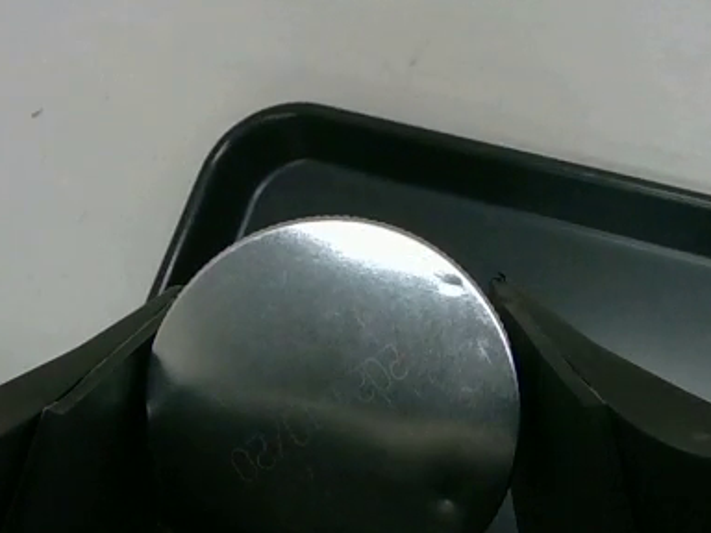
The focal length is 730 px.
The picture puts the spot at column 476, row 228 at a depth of 28.8 cm.
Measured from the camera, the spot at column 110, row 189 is 31.9 cm away.
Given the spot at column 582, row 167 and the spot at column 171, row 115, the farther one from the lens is the spot at column 171, row 115.
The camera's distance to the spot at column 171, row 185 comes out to 31.5 cm.
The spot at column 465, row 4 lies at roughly 31.6 cm from the camera.
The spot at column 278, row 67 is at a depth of 32.2 cm.
